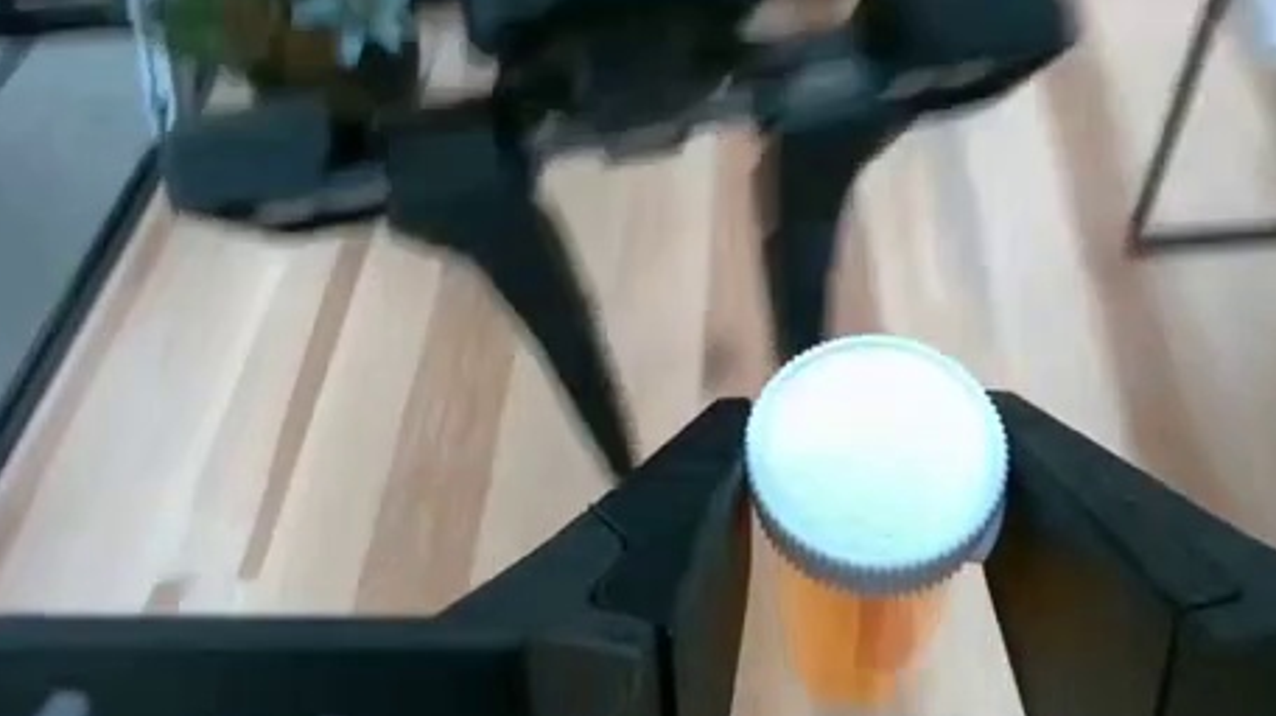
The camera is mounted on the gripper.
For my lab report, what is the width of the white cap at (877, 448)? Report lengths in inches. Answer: 1.0 inches.
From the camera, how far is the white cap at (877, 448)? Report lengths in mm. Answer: 90 millimeters.
